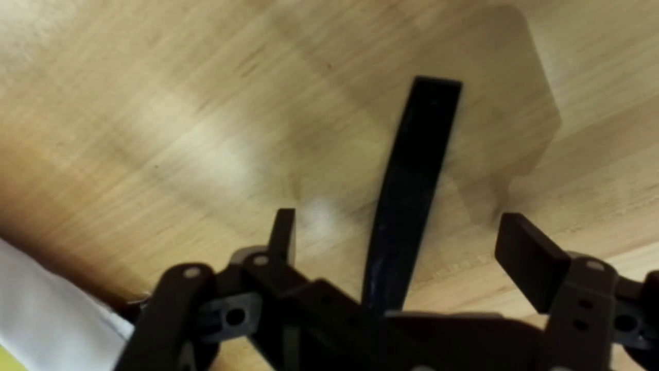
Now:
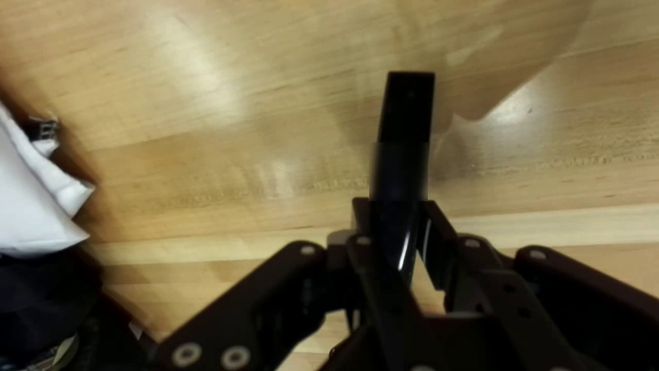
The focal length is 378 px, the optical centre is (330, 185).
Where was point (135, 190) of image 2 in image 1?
hidden
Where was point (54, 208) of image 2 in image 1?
out of view
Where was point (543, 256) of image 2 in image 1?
on the gripper
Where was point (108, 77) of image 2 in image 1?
[198, 243]
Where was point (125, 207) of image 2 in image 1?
[234, 351]
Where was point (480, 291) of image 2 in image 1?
on the gripper
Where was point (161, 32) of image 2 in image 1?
[246, 188]
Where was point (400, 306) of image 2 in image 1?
on the gripper
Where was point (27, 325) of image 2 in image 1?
out of view
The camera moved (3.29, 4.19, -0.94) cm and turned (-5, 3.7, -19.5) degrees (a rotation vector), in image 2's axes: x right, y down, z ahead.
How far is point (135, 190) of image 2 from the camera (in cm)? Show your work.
Same point in image 1: hidden, so can't triangulate
Estimated depth ≈ 24.5 cm
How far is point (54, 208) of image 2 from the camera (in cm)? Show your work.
Same point in image 1: out of view, so can't triangulate
Estimated depth ≈ 23.5 cm
